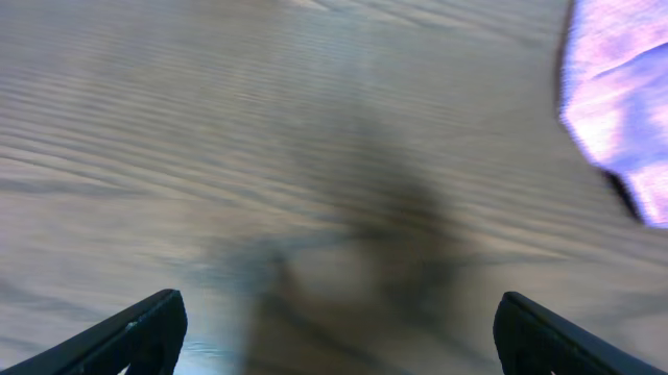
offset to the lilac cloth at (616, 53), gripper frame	right 8in; up 2in; forward 8in
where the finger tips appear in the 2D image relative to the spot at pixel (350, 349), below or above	above
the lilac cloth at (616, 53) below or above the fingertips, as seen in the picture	above
